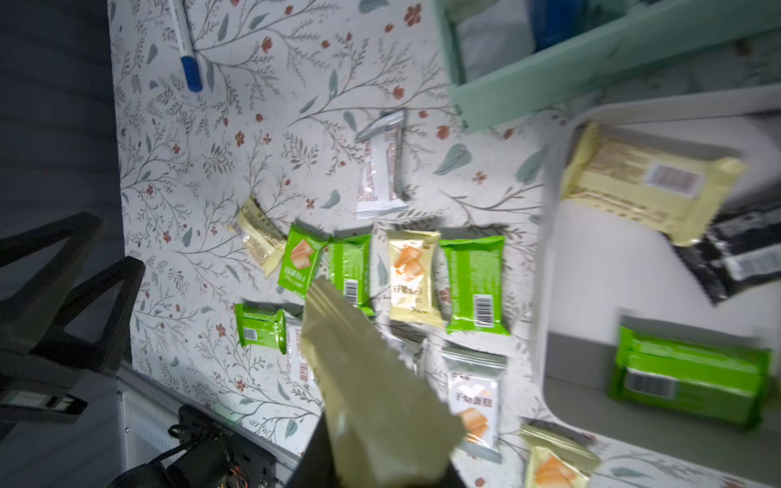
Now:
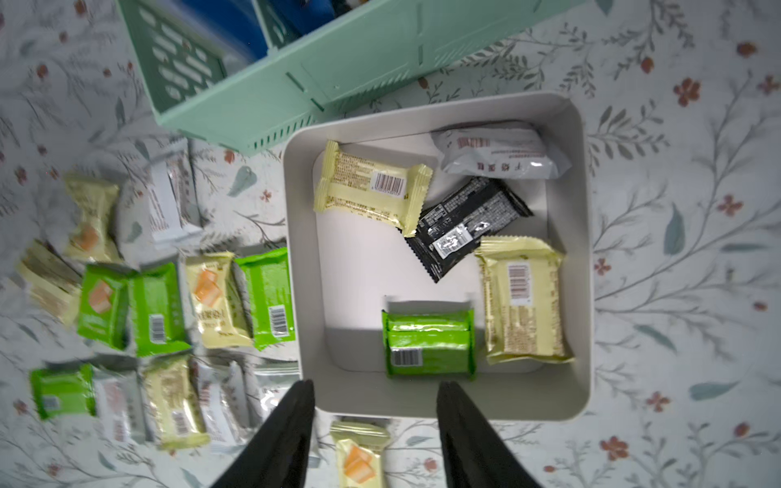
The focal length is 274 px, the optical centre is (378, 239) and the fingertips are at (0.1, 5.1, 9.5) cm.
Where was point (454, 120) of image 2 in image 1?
out of view
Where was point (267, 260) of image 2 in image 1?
[474, 245]
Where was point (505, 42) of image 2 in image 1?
out of view
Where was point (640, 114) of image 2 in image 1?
out of view
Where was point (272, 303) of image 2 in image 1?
[478, 291]
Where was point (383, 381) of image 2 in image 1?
[603, 401]
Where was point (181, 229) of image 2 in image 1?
[388, 203]
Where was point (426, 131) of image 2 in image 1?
[740, 113]
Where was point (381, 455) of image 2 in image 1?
[589, 478]
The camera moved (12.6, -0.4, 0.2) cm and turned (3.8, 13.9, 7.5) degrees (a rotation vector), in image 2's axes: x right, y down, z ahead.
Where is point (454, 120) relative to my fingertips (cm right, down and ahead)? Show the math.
Same point in image 1: out of view, so can't triangulate
Depth ≈ 19.5 cm
Right of the camera ≈ 5.5 cm
Down from the camera ≈ -7.9 cm
From the fingertips = (right, down, depth) - fingertips = (5.5, -7.9, 19.5) - (0.1, 5.1, 9.5) = (5.4, -13.0, 10.0) cm
Between the fingers? no
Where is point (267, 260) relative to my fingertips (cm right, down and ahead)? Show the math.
Same point in image 1: (474, 245)
Lens distortion: small
With the camera's turn undone = (474, 245) rotated by (-3.8, -13.9, -7.5) degrees = (405, 255)
Disparity in x = 405 - 267 = 138 px
Pixels from centre = 405 - 378 = 27 px
Depth = (focal length * move right - pixels from centre * move ahead) / disparity = (274 * 12.6 - 27 * 0.2) / 138 = (3452.4 - 5.4) / 138 = 3447 / 138 = 25.0 cm
Right of the camera = (x - centre x) * depth / focal length = (267 - 378) * 25.0 / 274 = -10.1 cm
Down from the camera = (y - centre y) * depth / focal length = (260 - 239) * 25.0 / 274 = 1.9 cm
From the fingertips = (right, down, depth) - fingertips = (-10.1, 1.9, 25.0) - (0.1, 5.1, 9.5) = (-10.2, -3.2, 15.5) cm
Between the fingers? no
